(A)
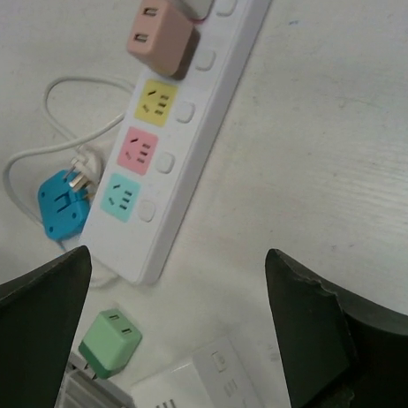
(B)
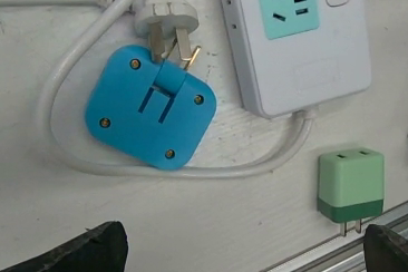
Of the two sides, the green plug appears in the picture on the right.
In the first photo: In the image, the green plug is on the left.
